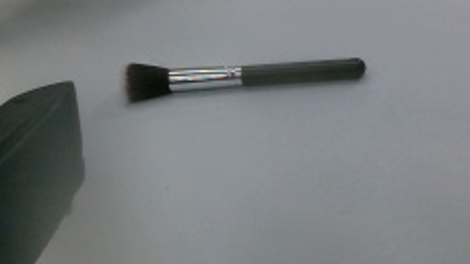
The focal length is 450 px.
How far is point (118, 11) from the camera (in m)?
0.38
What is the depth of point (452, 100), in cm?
24.2
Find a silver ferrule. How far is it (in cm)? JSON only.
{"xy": [186, 79], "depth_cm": 27.7}
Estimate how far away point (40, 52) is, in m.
0.34
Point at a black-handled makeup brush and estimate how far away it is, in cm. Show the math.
Position in the image: (151, 81)
Endpoints: (126, 83), (359, 77)
Span in pixels = √((359 − 126)² + (83 − 77)²) = 233 px
True span ≈ 14.3 cm
Distance = focal length × true span / span in pixels = 450 × 14.3 / 233 = 27.6 cm
